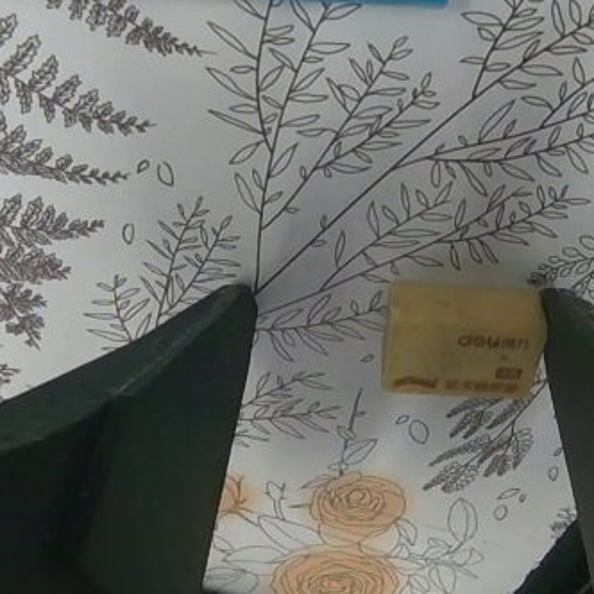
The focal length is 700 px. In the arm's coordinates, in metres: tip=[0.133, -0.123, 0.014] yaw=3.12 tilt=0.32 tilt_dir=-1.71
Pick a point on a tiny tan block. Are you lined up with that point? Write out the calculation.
Tiny tan block: at (469, 342)
Going straight down, the gripper lands at: (394, 300)
Gap right in the picture ≈ 0.015 m
Gap up in the picture ≈ -0.003 m
Picture right, in the arm's axes = (cos(yaw), sin(yaw)) = (cos(3.12), sin(3.12)) = (-1.000, 0.022)
Picture up, in the arm's axes = (-sin(yaw), cos(yaw)) = (-0.022, -1.000)
Move = gap right × picture right + gap up × picture up = 0.015 × (-1.000, 0.022) + (-0.003) × (-0.022, -1.000) = (-0.015, 0.003) m
Target = tip + move = (0.133, -0.123) + (-0.015, 0.003) = (0.118, -0.120) m
Distance to move = √((-0.015)² + 0.003²) = 0.015 m
Lined up (within 0.02 m)? 0.015 < 0.02, so yes
